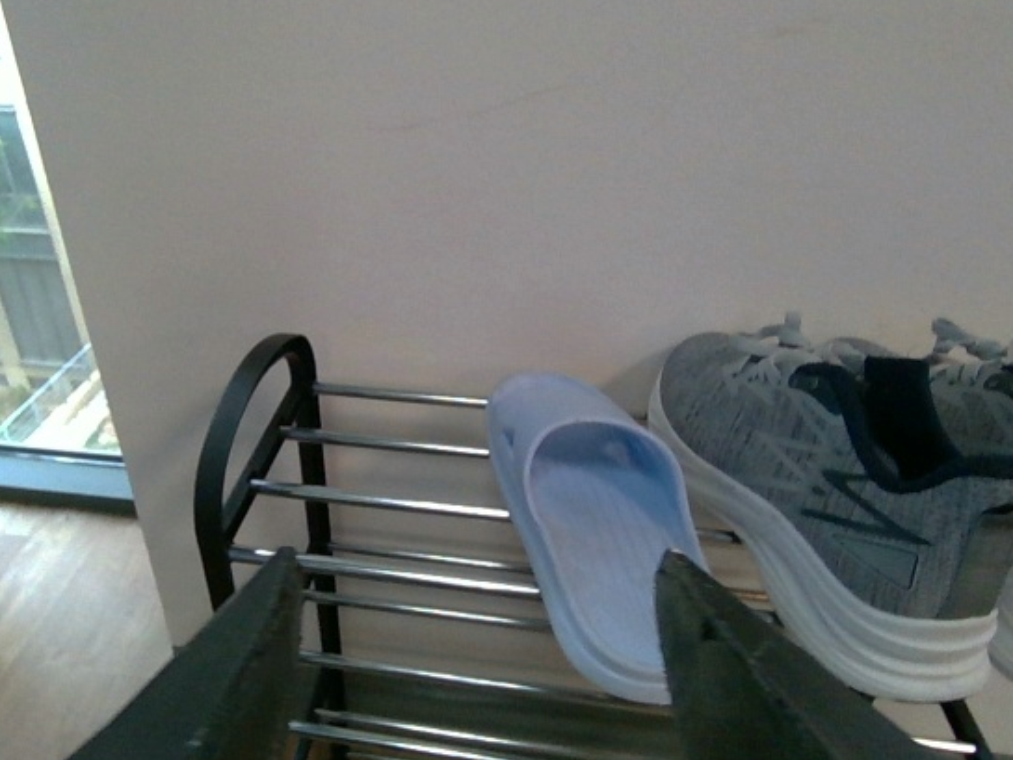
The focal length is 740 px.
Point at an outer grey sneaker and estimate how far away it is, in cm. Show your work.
Position in the image: (833, 469)
Opposite edges: (760, 567), (943, 434)
Size in pixels = sqrt((943 - 760)^2 + (567 - 434)^2) = 226 px
Real size ≈ 10.2 cm
Depth = focal length * real size / size in pixels = 740 * 10.2 / 226 = 33.4 cm
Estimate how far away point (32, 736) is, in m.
0.88
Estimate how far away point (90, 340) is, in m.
0.60
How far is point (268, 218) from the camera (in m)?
0.52
